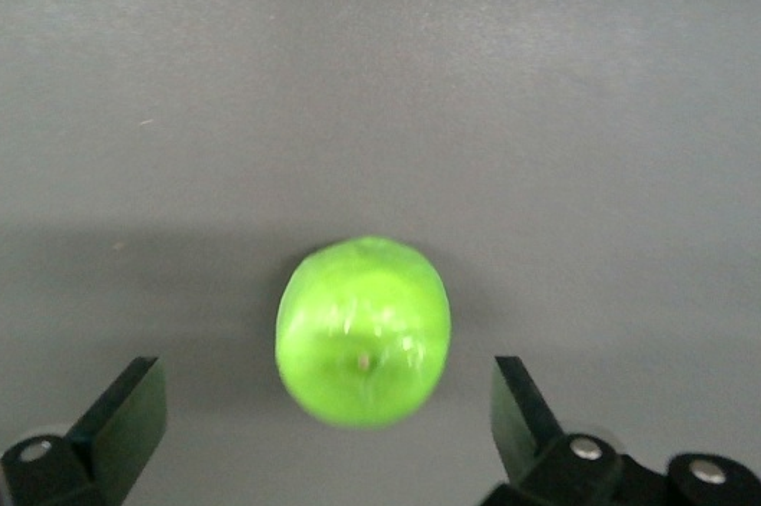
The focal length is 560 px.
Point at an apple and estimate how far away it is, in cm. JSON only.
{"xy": [364, 322], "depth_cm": 20.2}
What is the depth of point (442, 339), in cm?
21.3
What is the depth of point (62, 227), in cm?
26.9
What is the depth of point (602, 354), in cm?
27.3
